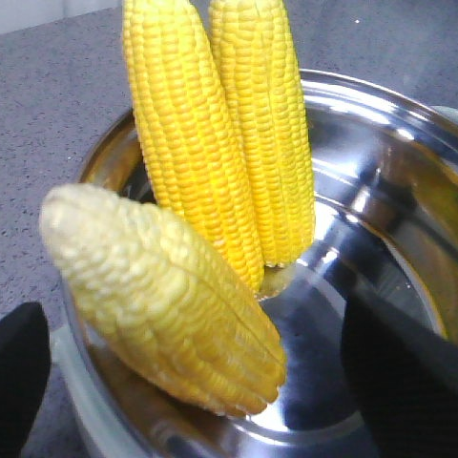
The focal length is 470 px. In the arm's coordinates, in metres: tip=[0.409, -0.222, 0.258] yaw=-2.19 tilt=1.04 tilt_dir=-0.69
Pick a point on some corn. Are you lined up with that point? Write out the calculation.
Corn: pixel (170, 305)
Spot straight below the gripper: (175, 386)
Gap right in the picture ≈ -0.005 m
Gap up in the picture ≈ 0.011 m
Picture right, in the arm's axes = (cos(yaw), sin(yaw)) = (cos(-2.19), sin(-2.19)) = (-0.580, -0.814)
Picture up, in the arm's axes = (-sin(yaw), cos(yaw)) = (0.814, -0.580)
Move = gap right × picture right + gap up × picture up = -0.005 × (-0.580, -0.814) + 0.011 × (0.814, -0.580) = (0.012, -0.002) m
Goal = tip + move = (0.409, -0.222) + (0.012, -0.002) = (0.421, -0.224) m
Length of the move = √(0.012² + (-0.002)²) = 0.012 m
Lined up (within 0.02 m)? 0.012 < 0.02, so yes
